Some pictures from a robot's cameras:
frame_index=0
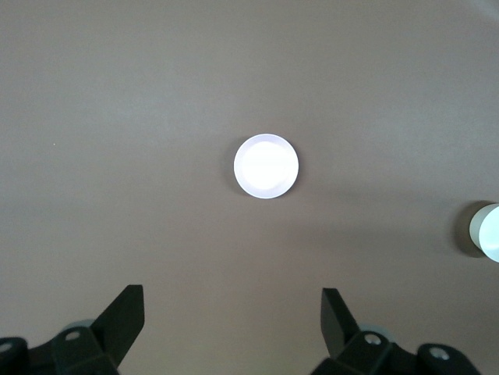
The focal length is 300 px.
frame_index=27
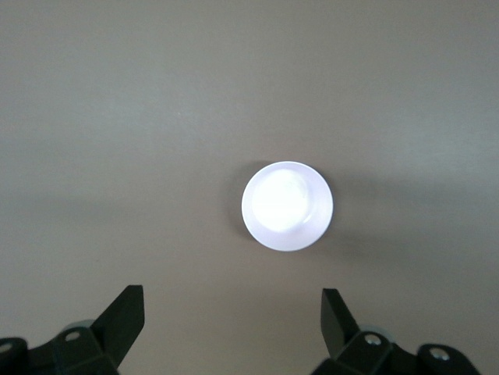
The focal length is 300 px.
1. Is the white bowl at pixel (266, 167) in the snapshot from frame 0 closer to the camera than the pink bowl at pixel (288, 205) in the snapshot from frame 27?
No.
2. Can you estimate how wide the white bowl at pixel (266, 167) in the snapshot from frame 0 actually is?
12.6 centimeters.
